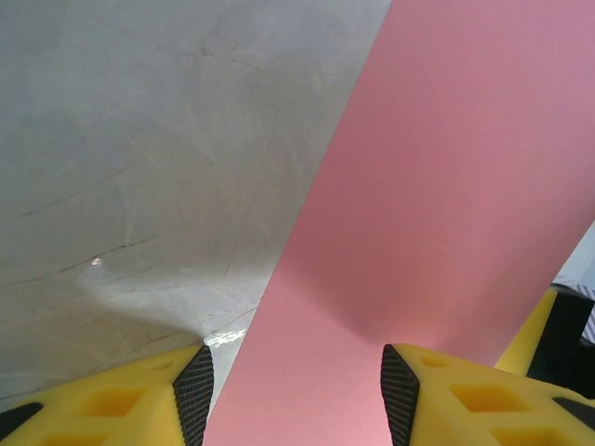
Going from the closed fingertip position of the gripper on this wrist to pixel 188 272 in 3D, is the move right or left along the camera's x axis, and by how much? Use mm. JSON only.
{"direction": "left", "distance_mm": 23}

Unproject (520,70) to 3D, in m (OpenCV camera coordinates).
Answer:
(0.066, -0.045, 0.104)

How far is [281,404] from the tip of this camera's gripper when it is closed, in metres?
0.033

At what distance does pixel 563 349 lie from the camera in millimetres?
153

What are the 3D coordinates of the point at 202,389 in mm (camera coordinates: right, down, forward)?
(-21, 39, 86)

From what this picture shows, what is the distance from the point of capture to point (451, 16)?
0.089 metres

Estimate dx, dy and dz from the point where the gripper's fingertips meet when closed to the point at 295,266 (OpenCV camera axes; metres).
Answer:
(0.000, -0.024, 0.005)

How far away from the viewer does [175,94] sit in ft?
0.197

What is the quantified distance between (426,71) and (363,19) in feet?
0.079

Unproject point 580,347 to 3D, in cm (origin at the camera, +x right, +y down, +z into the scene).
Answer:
(12.1, 5.2, 15.2)

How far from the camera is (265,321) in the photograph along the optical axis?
10.1 cm

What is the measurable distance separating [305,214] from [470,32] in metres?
0.064

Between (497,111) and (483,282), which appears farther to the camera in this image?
(483,282)

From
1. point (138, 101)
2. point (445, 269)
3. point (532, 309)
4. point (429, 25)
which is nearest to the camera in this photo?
point (138, 101)

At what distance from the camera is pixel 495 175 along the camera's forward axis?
0.116 meters

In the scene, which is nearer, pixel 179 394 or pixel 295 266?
pixel 179 394

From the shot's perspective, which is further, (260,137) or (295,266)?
(295,266)

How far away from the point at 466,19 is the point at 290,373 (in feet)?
0.360

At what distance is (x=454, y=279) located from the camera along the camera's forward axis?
12.7 centimetres

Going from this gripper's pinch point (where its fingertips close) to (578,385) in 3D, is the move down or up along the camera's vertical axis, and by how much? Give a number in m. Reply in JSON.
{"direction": "down", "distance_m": 0.034}

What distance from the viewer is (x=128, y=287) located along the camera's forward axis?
0.070 meters

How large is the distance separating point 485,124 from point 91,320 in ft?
0.370

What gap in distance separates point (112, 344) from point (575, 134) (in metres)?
0.151

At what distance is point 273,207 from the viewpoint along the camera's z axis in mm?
85

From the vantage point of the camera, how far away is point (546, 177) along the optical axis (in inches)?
4.93

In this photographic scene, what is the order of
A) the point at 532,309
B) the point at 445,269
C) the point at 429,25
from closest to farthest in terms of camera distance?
the point at 429,25, the point at 445,269, the point at 532,309
